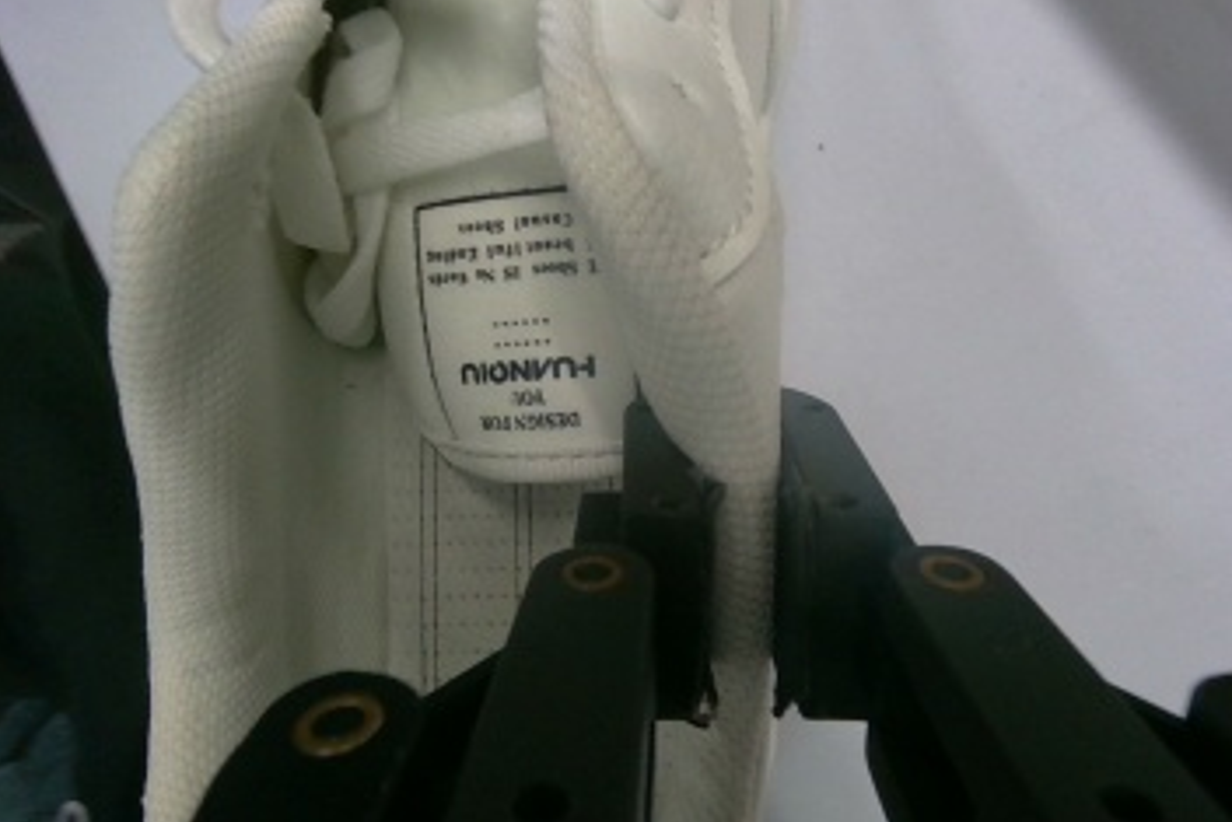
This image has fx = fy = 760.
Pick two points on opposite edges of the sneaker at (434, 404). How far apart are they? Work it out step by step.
Real size ≈ 7.7 cm
Endpoints: (124, 404), (775, 404)
Size in the image = 775 - 124 = 651 px
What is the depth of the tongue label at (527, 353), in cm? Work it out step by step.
Real size ≈ 4.3 cm
Endpoints: (507, 194), (541, 454)
Size in the image = √((541 - 507)² + (454 - 194)²) = 262 px
Distance from the camera = focal length · real size / size in the image = 760 · 4.3 / 262 = 12.5 cm
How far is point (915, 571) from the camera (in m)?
0.070
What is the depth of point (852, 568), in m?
0.077
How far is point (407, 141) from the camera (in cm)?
11.8
